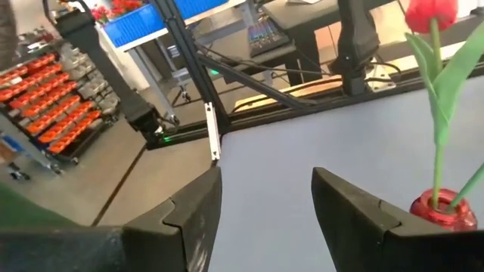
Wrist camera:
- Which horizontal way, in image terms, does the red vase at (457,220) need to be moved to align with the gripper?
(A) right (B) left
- (B)
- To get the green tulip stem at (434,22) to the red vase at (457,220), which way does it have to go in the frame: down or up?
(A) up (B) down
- (B)
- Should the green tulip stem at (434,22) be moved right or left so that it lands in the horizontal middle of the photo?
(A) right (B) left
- (B)
